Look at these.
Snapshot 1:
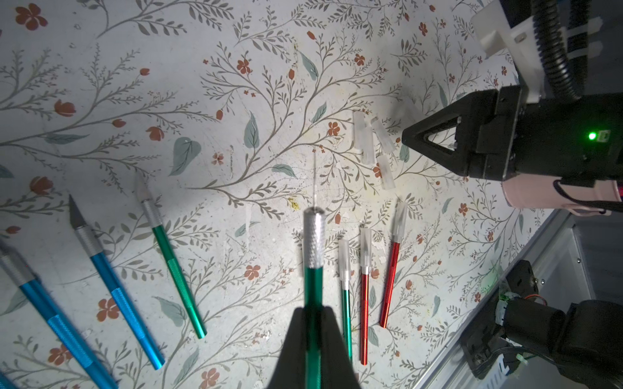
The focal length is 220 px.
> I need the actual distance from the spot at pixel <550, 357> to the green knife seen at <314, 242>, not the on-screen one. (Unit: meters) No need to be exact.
0.42 m
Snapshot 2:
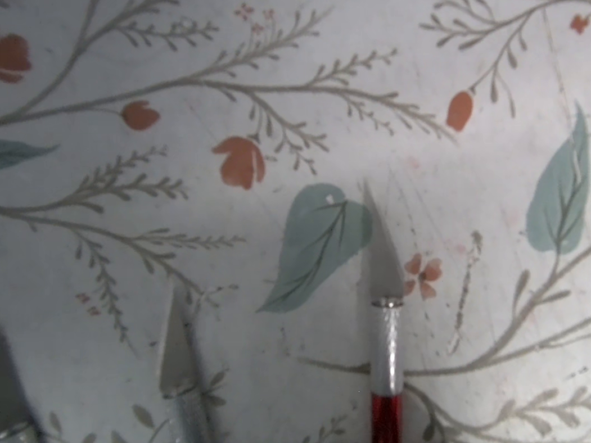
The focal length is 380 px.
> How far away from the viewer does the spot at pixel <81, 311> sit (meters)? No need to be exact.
0.10 m
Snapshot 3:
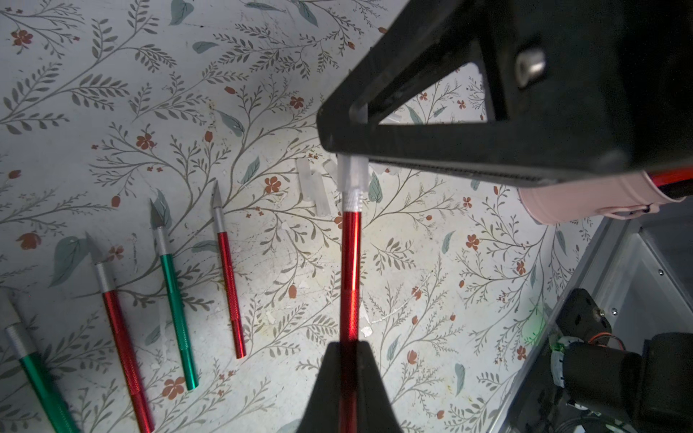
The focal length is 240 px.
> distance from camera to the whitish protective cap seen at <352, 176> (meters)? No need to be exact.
0.09 m
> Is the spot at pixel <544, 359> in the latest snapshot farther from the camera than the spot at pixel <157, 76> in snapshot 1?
Yes
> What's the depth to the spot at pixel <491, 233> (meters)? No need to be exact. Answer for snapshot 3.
0.30 m
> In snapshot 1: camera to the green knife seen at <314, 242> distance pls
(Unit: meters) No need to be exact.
0.08 m
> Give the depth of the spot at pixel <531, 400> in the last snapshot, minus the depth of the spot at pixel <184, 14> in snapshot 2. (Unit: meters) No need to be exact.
0.16 m
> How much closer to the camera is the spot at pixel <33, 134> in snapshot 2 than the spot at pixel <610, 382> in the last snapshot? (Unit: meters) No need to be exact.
0.13 m
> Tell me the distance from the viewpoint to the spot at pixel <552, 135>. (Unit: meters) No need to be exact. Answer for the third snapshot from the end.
0.16 m
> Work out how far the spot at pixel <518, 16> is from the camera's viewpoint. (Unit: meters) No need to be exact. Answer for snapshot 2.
0.08 m
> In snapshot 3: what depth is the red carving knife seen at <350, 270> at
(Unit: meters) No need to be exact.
0.09 m
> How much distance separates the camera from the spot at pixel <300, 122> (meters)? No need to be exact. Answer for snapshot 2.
0.09 m
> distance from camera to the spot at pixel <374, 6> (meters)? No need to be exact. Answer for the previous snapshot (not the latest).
0.09 m
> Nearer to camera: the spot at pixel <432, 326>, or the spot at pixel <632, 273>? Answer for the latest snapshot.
The spot at pixel <432, 326>
